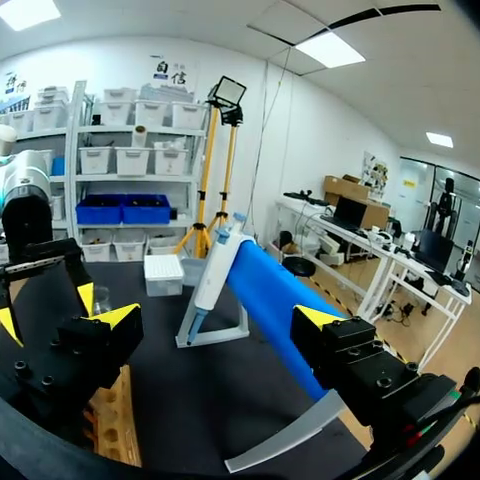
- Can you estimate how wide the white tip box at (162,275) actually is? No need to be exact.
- 4 inches
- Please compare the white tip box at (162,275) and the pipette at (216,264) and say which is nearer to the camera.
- the pipette
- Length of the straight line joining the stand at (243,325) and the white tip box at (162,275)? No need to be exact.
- 10 inches
